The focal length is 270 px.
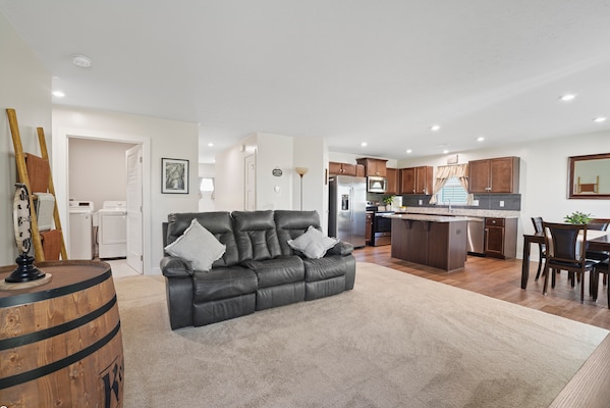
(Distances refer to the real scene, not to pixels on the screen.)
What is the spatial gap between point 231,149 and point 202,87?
3.61m

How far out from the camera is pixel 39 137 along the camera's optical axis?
2.41 m

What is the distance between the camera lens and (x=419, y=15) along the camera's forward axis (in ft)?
6.13

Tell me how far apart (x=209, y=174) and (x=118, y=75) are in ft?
24.1

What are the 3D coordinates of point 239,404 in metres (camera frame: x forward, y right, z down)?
(1.52, -0.36, 1.12)

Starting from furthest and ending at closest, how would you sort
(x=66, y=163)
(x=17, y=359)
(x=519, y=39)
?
(x=66, y=163) → (x=519, y=39) → (x=17, y=359)

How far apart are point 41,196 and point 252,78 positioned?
2113mm

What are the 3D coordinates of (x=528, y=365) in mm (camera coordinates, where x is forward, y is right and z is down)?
(1880, 1547, 1121)

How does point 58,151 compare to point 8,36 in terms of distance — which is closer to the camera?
point 8,36

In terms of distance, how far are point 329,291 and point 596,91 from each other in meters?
3.72

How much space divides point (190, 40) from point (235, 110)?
67.7 inches

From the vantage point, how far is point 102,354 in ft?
3.34

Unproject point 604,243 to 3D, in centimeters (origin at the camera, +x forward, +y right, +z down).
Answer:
(293, 322, 42)

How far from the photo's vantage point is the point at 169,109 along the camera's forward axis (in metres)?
3.83

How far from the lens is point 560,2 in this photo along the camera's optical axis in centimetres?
171

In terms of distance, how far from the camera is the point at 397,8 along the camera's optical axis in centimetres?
180

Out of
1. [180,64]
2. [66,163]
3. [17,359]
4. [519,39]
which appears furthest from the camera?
[66,163]

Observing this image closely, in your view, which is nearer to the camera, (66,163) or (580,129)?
(66,163)

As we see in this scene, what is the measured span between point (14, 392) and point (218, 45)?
2.36m

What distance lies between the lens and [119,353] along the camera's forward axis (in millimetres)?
1151

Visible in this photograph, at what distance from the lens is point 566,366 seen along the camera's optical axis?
6.11 feet

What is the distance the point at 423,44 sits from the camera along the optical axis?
7.25 ft
